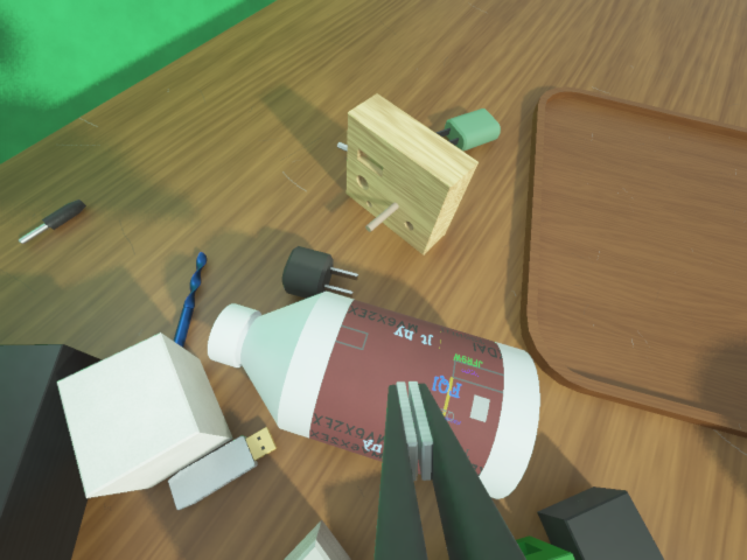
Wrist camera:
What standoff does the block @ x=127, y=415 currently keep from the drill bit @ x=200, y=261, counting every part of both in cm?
0.5

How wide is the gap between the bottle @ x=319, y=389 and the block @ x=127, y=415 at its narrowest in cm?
1.2

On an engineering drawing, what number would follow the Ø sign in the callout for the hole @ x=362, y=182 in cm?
1.2

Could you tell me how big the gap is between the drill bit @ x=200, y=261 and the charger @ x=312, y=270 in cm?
5.5

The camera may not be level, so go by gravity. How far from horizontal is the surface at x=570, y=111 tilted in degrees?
0

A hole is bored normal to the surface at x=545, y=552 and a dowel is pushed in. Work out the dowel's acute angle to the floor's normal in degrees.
89

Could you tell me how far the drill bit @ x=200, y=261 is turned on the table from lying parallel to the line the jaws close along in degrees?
86

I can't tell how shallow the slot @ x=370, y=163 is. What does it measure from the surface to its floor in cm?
0.5

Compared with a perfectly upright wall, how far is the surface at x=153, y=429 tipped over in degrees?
90

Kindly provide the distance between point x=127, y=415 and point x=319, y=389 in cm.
8.0

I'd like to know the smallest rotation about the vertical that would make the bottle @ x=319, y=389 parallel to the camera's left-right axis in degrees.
16

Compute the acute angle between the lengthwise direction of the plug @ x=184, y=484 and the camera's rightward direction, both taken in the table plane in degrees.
31

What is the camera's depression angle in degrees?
63

